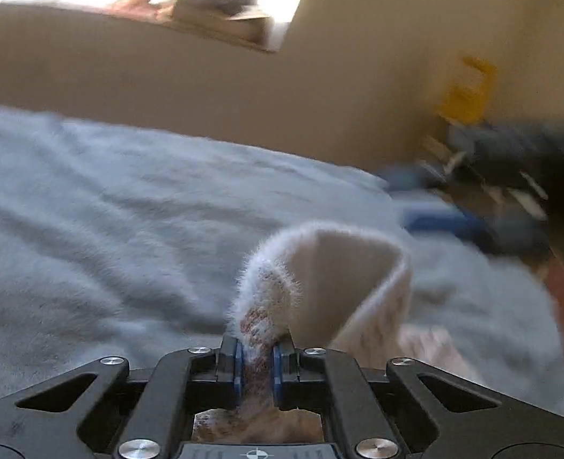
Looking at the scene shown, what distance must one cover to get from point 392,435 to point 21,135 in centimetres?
55.3

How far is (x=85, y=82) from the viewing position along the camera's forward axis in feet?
3.57

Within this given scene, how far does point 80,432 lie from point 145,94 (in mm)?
1279

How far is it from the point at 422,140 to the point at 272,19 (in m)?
0.80

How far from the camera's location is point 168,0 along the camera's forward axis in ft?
3.85

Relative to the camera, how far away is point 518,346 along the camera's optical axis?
43.4cm

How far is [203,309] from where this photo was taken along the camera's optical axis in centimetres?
30.9

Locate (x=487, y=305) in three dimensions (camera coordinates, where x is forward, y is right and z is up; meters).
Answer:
(0.500, 0.287, -0.102)

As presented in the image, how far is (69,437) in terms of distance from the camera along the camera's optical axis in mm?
60

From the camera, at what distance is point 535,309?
0.56 m

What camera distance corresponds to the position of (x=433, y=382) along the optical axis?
0.298 feet

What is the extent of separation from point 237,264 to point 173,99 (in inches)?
39.75

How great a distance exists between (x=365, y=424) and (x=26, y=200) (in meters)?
0.38

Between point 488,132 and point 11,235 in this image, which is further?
point 11,235

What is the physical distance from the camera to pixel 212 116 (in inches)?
51.37

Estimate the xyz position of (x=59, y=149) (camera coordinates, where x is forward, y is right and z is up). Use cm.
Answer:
(45.1, -28.3, 10.5)

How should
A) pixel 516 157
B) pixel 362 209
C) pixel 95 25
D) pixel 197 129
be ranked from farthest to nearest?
pixel 197 129
pixel 95 25
pixel 362 209
pixel 516 157

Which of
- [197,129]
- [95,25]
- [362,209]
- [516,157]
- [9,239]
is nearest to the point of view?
[516,157]

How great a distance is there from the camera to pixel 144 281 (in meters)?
0.31

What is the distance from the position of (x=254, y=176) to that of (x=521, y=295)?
486mm

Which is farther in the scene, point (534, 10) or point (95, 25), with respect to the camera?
point (534, 10)

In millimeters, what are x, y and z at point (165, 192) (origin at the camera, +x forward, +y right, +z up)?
(453, -135, 43)
